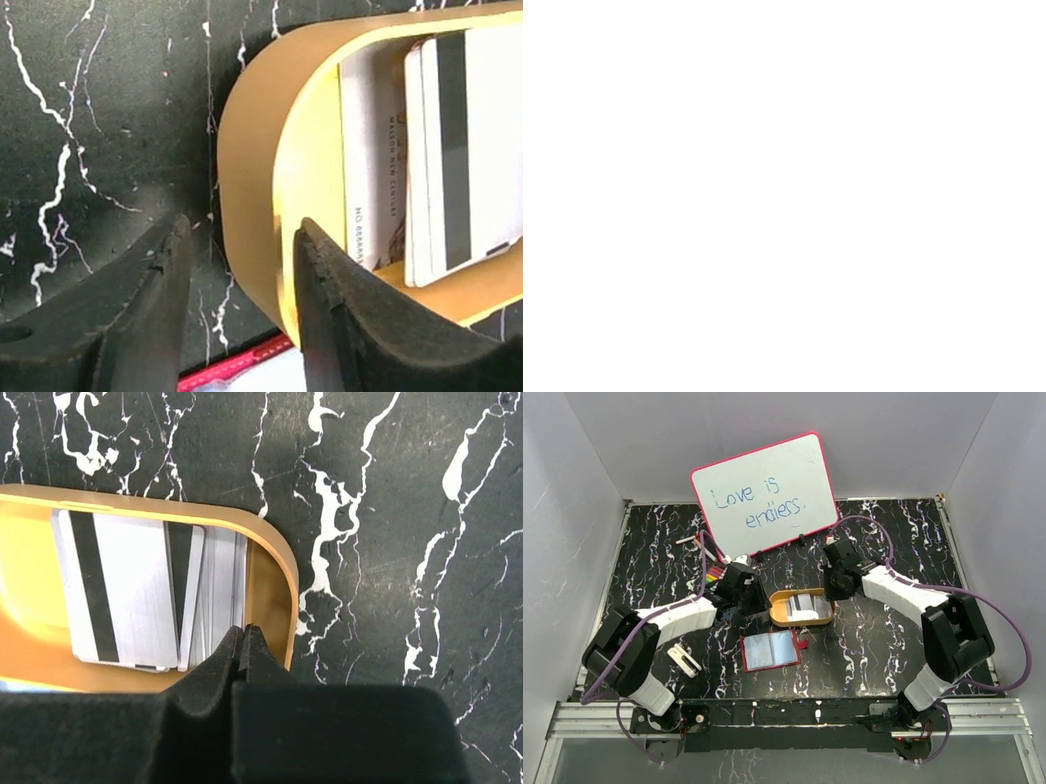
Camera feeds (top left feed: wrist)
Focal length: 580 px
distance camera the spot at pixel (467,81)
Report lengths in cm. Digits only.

19.3

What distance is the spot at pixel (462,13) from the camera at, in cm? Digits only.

17.2

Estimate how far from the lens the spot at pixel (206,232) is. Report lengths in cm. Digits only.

19.0

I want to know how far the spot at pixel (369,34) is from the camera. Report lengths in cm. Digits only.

14.4

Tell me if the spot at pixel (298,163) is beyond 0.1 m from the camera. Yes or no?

Yes.

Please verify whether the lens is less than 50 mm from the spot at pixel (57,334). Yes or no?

No.

